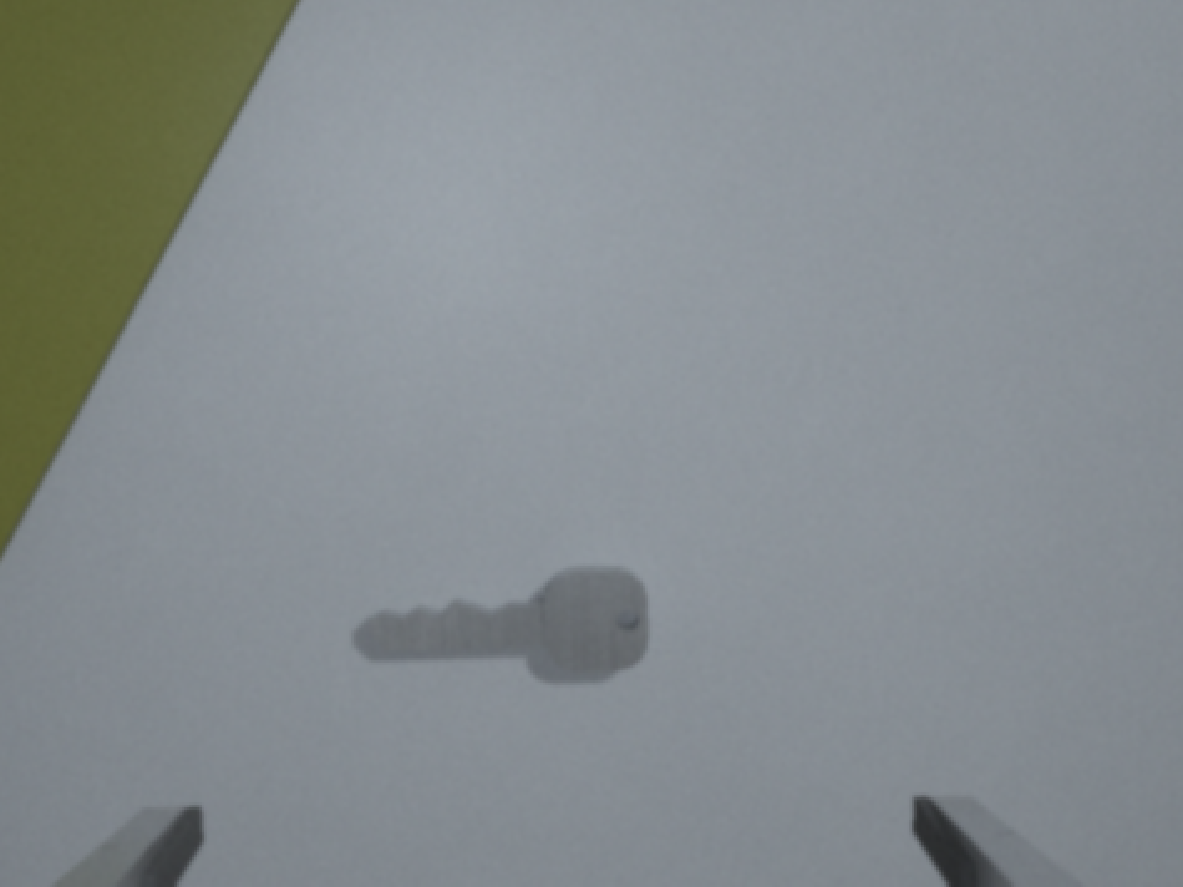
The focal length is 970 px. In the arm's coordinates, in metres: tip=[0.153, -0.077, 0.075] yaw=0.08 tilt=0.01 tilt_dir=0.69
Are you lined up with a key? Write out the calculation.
Key: pixel (546, 621)
Going straight down, the gripper lands at: (553, 666)
Offset right in the image ≈ 0.000 m
Offset up in the image ≈ 0.010 m
Image right, in the arm's axes = (cos(yaw), sin(yaw)) = (cos(0.08), sin(0.08)) = (0.997, 0.080)
Image up, in the arm's axes = (-sin(yaw), cos(yaw)) = (-0.080, 0.997)
Move = offset right · image right + offset up · image up = 0.000 · (0.997, 0.080) + 0.010 · (-0.080, 0.997) = (-0.001, 0.010) m
Goal = tip + move = (0.153, -0.077) + (-0.001, 0.010) = (0.152, -0.067) m
Length of the move = √((-0.001)² + 0.010²) = 0.010 m
Lined up (within 0.02 m)? 0.010 < 0.02, so yes
